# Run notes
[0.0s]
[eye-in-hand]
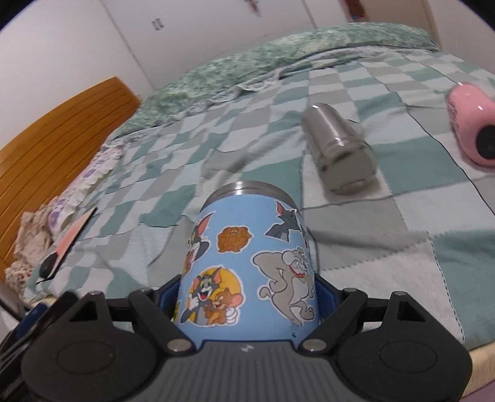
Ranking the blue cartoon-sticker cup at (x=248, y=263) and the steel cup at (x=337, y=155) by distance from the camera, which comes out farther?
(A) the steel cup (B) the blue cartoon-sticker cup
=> (A)
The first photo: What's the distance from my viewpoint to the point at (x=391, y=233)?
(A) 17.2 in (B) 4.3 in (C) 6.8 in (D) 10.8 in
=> (C)
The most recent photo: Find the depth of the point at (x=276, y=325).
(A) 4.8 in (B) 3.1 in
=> (B)
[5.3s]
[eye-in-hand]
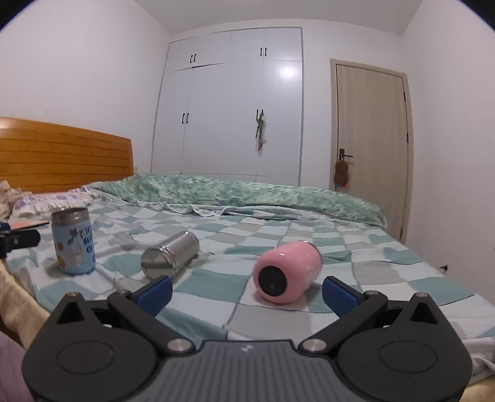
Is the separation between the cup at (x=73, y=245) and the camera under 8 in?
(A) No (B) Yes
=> (A)
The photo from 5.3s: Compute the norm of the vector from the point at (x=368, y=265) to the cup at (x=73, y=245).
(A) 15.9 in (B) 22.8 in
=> (B)
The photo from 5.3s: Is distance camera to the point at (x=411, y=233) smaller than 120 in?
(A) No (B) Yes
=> (B)
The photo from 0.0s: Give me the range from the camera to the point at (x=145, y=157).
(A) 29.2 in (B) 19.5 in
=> (A)
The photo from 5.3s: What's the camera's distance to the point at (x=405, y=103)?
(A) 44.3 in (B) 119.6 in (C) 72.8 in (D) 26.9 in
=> (C)
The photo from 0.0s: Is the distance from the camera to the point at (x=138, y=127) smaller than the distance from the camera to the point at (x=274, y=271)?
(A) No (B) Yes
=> (A)
